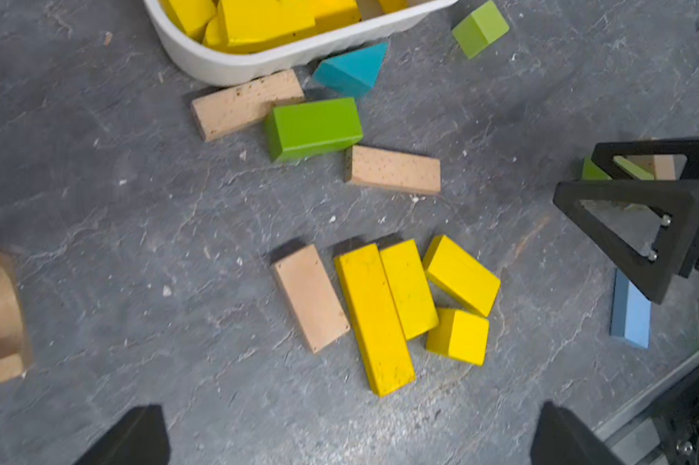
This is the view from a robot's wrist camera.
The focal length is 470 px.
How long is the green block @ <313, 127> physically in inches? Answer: Approximately 2.5 inches.
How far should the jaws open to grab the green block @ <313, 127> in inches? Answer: Approximately 1.3 inches.
